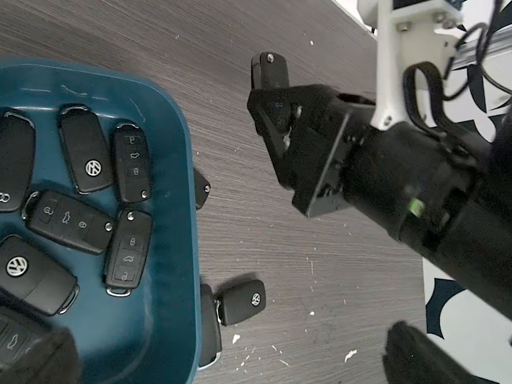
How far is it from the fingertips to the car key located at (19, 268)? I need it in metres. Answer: Distance is 0.204 m.
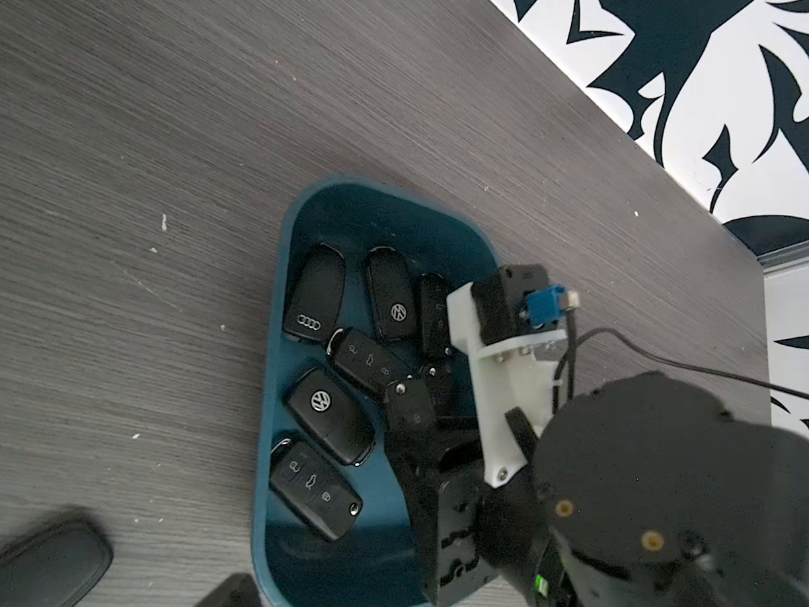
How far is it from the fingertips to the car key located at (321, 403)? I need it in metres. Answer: Distance is 0.215 m.
